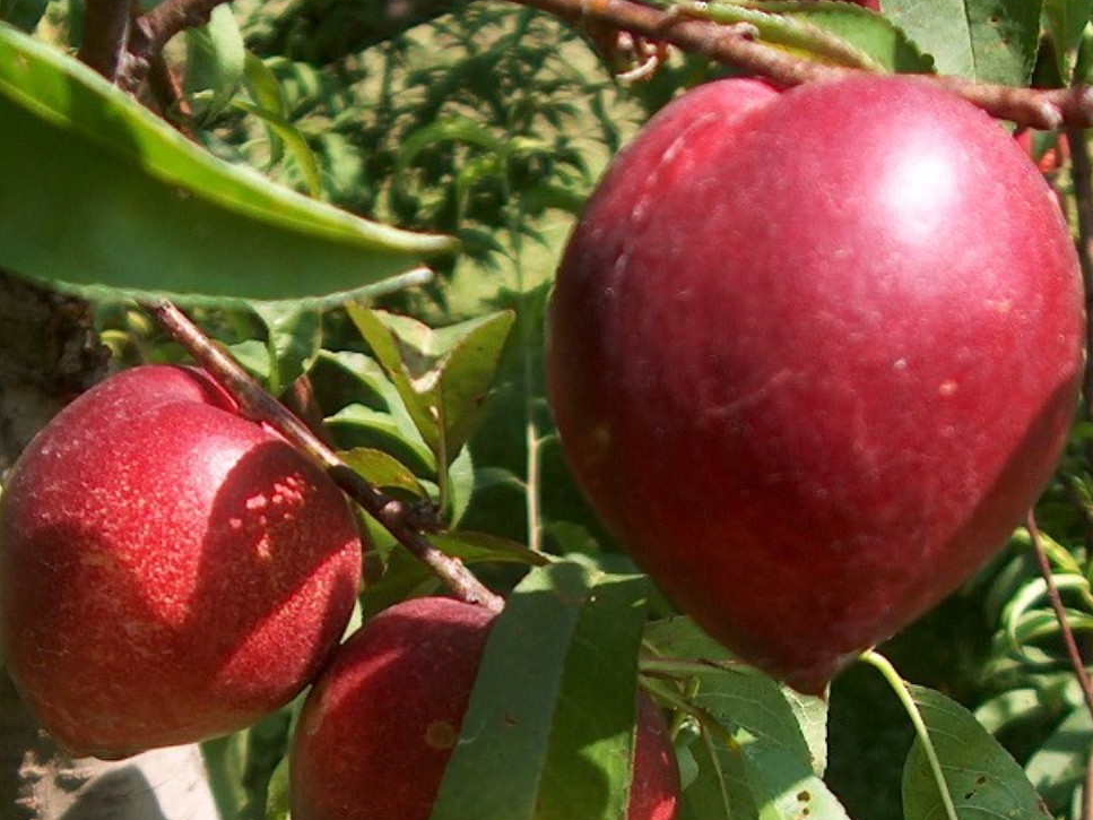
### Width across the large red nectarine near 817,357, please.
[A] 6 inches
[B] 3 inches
[B]

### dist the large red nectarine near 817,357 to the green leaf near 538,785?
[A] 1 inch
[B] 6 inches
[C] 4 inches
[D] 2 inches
[C]

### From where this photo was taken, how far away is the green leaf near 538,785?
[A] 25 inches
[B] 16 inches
[B]

